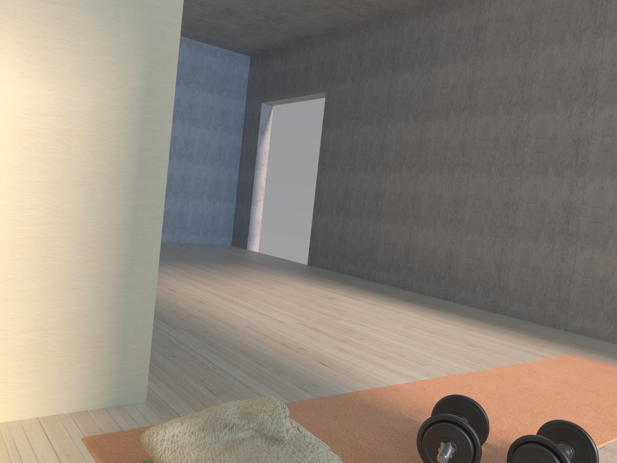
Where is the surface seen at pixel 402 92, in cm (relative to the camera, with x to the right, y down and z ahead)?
(93, -138, 532)

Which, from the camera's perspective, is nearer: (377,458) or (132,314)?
(377,458)

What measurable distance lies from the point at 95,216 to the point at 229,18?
205 inches

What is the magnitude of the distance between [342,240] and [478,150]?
1.89 meters

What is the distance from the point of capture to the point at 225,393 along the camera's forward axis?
1.94 metres

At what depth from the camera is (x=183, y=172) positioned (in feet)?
24.1

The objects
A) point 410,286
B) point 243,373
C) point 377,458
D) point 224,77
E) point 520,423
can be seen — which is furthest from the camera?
point 224,77

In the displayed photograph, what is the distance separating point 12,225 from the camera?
4.91 ft

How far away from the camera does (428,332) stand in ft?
11.0

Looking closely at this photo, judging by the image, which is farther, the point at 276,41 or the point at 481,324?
the point at 276,41

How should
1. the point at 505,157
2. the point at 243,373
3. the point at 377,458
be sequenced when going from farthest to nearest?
1. the point at 505,157
2. the point at 243,373
3. the point at 377,458

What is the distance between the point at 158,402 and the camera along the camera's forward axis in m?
1.80

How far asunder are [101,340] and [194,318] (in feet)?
4.52

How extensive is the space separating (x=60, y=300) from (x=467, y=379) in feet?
5.73

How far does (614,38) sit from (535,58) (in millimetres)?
580

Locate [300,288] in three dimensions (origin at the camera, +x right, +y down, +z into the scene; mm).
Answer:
(-64, 485, 4552)

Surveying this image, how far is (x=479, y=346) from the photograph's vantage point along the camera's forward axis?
3.10 metres

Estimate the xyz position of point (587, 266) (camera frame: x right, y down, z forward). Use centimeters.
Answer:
(198, 25, 379)

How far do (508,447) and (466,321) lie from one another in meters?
2.20

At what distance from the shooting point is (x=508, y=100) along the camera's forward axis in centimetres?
437

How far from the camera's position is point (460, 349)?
2998mm

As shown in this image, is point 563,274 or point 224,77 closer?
point 563,274

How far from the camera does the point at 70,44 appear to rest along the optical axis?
154 centimetres
